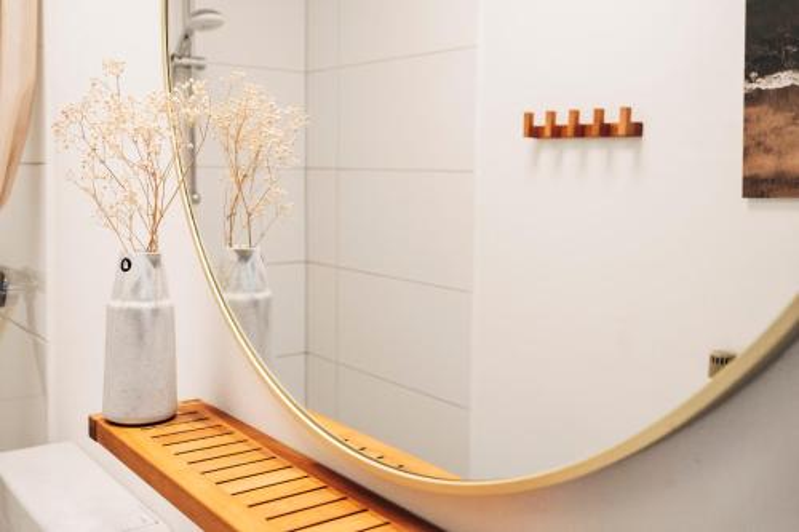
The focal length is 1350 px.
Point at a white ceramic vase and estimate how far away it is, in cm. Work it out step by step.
Pixel: (139, 345)
Edge pixels: (139, 424), (143, 253)
Apparent size = sqrt((143 - 139)^2 + (424 - 253)^2) = 171 px
Real size: about 24.5 cm
Depth = focal length * real size / apparent size = 1350 * 24.5 / 171 = 193.4 cm
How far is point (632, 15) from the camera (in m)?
1.281
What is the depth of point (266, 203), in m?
1.814
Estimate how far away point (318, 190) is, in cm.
169.6
